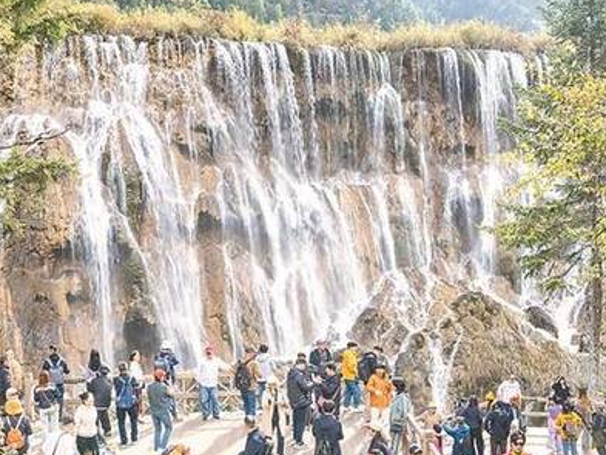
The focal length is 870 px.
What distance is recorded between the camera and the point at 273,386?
43.1 feet

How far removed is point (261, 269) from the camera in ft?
106

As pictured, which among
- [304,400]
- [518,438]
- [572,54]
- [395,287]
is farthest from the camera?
[395,287]

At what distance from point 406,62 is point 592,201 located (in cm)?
2125

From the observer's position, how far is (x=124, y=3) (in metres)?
62.3

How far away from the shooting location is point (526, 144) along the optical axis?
17010 millimetres

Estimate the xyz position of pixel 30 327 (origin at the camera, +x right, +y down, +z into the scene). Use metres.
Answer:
(-8.50, 3.12, 26.88)

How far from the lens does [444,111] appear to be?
128 feet

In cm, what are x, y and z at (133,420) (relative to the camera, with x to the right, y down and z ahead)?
(-290, 329, 1474)

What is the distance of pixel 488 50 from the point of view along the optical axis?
4000 centimetres

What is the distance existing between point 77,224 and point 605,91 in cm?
2210

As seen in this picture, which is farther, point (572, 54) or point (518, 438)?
point (572, 54)

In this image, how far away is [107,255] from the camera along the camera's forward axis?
28.5m

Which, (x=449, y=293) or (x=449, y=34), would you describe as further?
(x=449, y=34)

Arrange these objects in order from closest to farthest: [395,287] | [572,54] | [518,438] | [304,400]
1. [518,438]
2. [304,400]
3. [572,54]
4. [395,287]

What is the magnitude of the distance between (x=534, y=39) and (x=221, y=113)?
17.1m

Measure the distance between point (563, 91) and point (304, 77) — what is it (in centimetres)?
2361

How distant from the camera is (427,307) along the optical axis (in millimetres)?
31741

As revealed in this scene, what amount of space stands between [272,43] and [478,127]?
10.4 meters

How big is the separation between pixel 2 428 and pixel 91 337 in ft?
53.4

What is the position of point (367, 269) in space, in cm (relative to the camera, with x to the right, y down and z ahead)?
(261, 168, 3494)

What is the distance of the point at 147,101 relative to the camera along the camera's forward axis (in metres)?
32.2

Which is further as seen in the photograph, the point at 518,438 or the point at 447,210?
the point at 447,210
